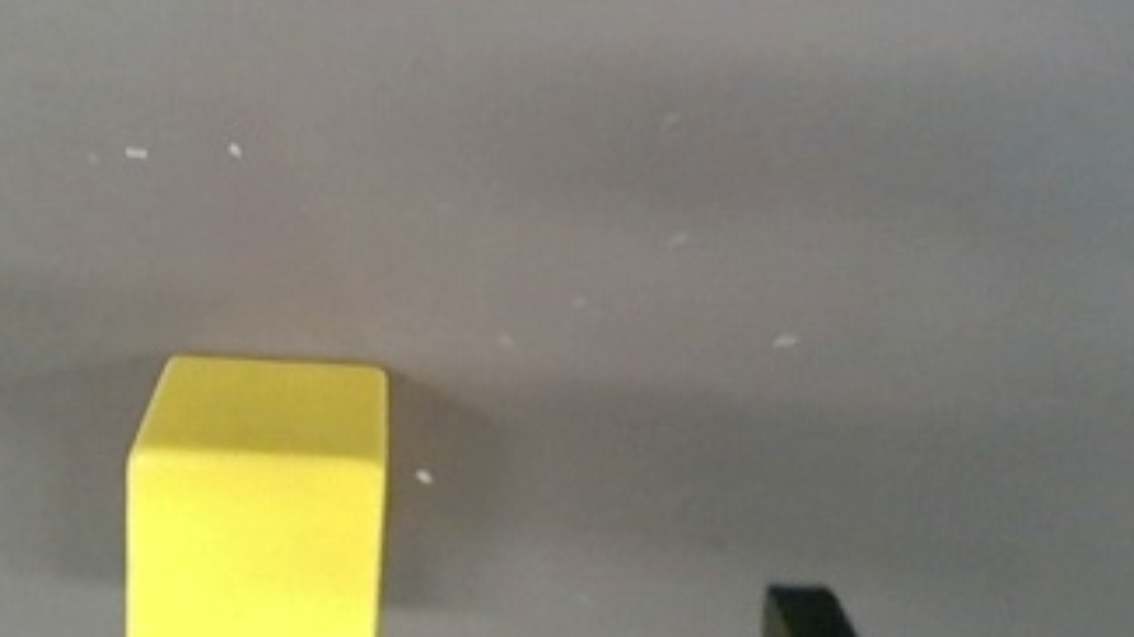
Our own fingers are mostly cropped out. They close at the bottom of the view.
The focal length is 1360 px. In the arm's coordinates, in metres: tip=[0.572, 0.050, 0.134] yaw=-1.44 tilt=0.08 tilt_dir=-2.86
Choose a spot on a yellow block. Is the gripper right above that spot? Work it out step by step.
Yellow block: at (253, 519)
Where the gripper would land: (404, 269)
Gap right in the picture ≈ -0.029 m
Gap up in the picture ≈ -0.035 m
Picture right, in the arm's axes = (cos(yaw), sin(yaw)) = (cos(-1.44), sin(-1.44)) = (0.130, -0.991)
Picture up, in the arm's axes = (-sin(yaw), cos(yaw)) = (0.991, 0.130)
Move = gap right × picture right + gap up × picture up = -0.029 × (0.130, -0.991) + (-0.035) × (0.991, 0.130) = (-0.038, 0.024) m
Target = tip + move = (0.572, 0.050) + (-0.038, 0.024) = (0.534, 0.074) m
Distance to move = √((-0.038)² + 0.024²) = 0.045 m
Lined up (within 0.02 m)? 0.045 ≥ 0.02, so no
